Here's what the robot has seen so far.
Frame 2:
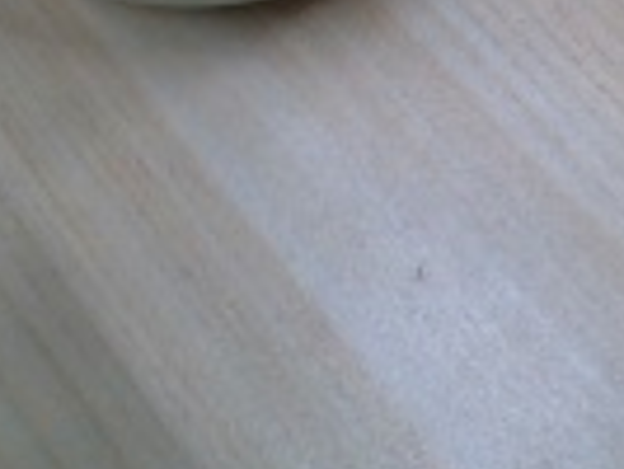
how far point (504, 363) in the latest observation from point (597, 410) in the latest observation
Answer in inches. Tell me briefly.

About 0.5 in apart.

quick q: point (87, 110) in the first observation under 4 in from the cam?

no

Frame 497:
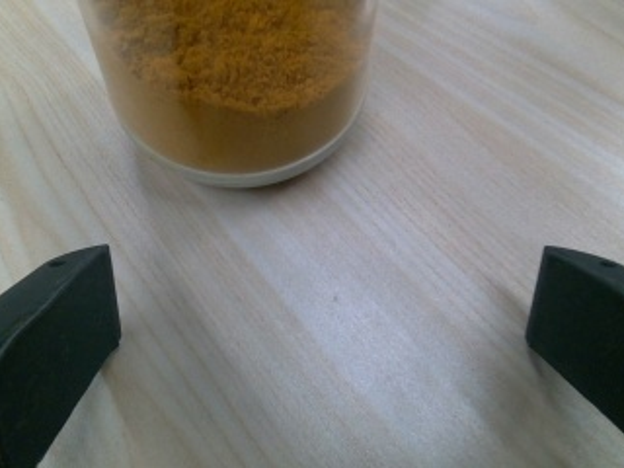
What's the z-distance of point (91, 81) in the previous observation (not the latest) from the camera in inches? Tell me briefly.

6.2 in or so.

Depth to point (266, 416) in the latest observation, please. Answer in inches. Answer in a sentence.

Its depth is about 4.9 in.

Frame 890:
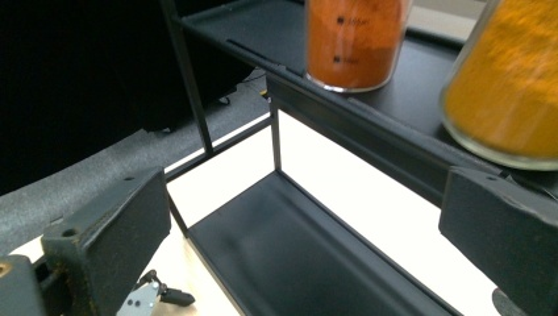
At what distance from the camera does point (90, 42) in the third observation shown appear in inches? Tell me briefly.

About 40.1 in.

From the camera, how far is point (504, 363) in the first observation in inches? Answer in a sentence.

Point (504, 363) in the first observation sits about 5.6 in away.

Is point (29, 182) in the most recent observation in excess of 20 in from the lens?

yes

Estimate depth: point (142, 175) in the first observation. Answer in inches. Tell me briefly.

Maybe 6.0 in.

